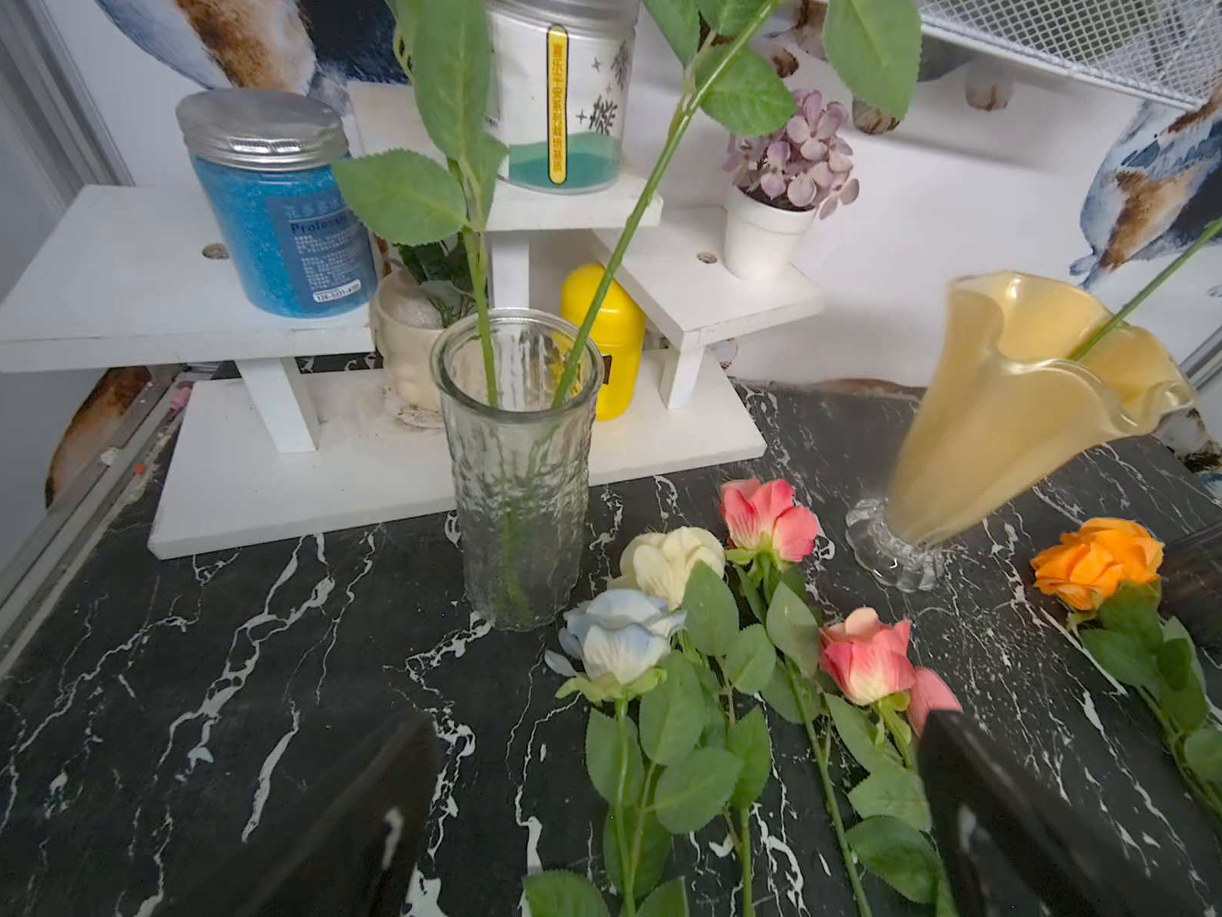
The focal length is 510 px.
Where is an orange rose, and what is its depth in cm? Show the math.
Pixel: (1108, 555)
Endpoints: (1047, 593), (1150, 535)
Size in the image = √((1150 − 1047)² + (593 − 535)²) = 118 px
Physical size ≈ 10.4 cm
Distance = focal length × physical size ÷ size in the image = 510 × 10.4 ÷ 118 = 44.9 cm
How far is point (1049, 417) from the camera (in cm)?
29.7
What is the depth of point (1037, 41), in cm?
30.4
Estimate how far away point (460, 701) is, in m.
0.320
